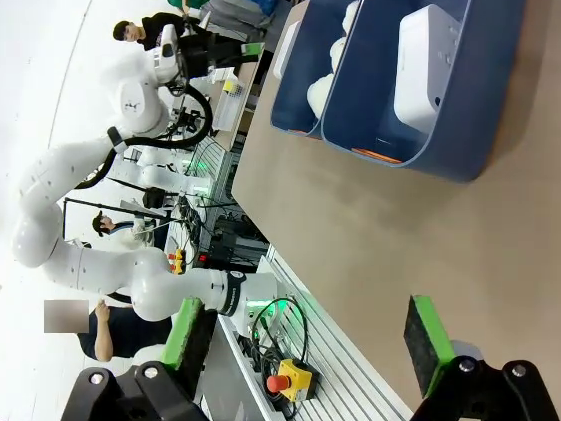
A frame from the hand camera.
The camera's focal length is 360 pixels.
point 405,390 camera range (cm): 34.5
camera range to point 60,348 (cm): 306.1
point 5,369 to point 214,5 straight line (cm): 441.1
